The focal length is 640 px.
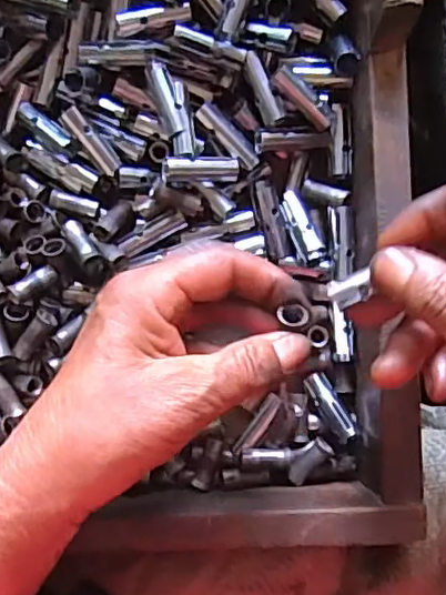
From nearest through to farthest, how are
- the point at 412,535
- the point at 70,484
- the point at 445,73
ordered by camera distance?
the point at 70,484 < the point at 412,535 < the point at 445,73

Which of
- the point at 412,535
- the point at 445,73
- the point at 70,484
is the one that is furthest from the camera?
the point at 445,73

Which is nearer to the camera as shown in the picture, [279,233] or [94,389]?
[94,389]

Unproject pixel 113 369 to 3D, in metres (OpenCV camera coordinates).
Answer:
(-0.039, 0.025, 0.228)

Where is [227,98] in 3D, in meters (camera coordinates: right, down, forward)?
(0.002, -0.102, 0.328)

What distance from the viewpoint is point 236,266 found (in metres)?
0.253

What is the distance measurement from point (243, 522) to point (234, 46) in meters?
0.223

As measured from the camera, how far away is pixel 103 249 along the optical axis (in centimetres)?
31.8

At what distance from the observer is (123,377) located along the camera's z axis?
226mm

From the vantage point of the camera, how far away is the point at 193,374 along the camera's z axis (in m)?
0.235

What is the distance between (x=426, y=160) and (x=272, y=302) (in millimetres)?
134

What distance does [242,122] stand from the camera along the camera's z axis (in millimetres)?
328

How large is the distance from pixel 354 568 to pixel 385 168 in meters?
0.198

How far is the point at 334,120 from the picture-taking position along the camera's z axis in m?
0.327

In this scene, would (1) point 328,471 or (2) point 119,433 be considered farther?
(1) point 328,471

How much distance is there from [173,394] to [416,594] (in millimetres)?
171

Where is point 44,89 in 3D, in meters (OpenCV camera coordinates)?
(-0.091, -0.107, 0.325)

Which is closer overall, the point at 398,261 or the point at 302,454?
the point at 398,261

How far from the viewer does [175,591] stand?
333mm

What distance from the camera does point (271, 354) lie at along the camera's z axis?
248 mm

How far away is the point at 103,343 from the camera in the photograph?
0.764 feet

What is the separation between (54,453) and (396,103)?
0.211 m

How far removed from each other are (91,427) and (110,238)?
0.125 meters
